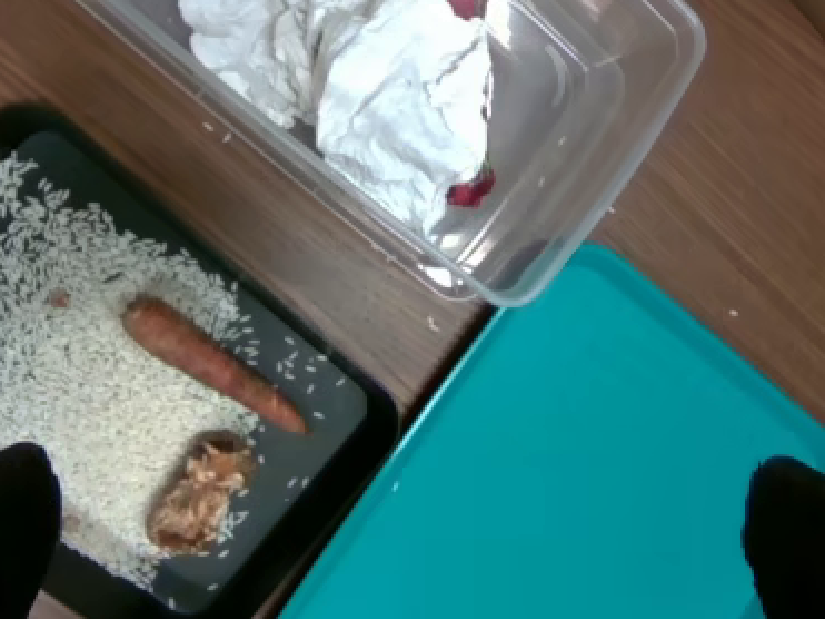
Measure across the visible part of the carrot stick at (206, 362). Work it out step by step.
True size ≈ 12.2 cm
Endpoints: (130, 308), (306, 433)
Size in the image = √((306 − 130)² + (433 − 308)²) = 216 px
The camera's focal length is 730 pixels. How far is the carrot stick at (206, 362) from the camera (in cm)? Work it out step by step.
Depth = focal length × true size ÷ size in the image = 730 × 12.2 ÷ 216 = 41.2 cm
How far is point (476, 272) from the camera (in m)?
0.443
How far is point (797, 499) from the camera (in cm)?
8.5
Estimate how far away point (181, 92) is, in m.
0.409
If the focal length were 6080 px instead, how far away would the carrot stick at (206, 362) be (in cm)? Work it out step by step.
Depth = focal length × true size ÷ size in the image = 6080 × 12.2 ÷ 216 = 343.4 cm
